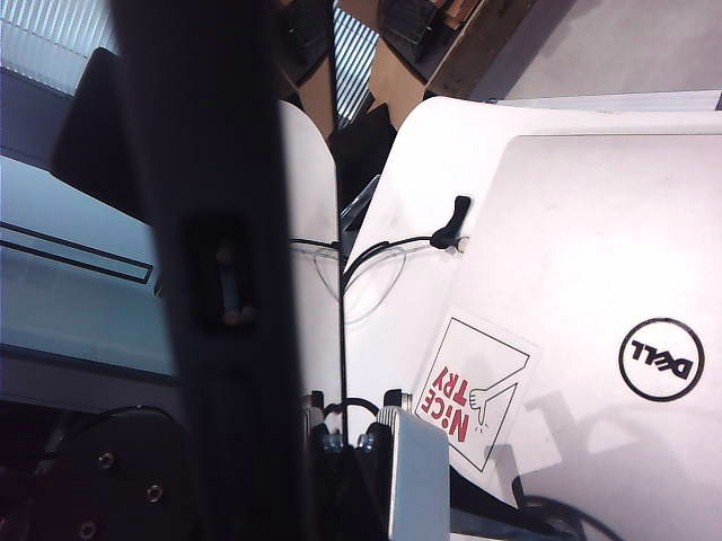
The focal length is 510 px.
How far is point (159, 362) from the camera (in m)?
3.177
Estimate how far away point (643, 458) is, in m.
0.238
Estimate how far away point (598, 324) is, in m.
0.276
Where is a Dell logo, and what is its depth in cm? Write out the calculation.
Location: (662, 344)
Opposite edges: (661, 318), (661, 400)
Span in pixels = 400 - 318 = 82 px
Physical span ≈ 3.9 cm
Depth = focal length · physical span / span in pixels = 510 · 3.9 / 82 = 24.3 cm
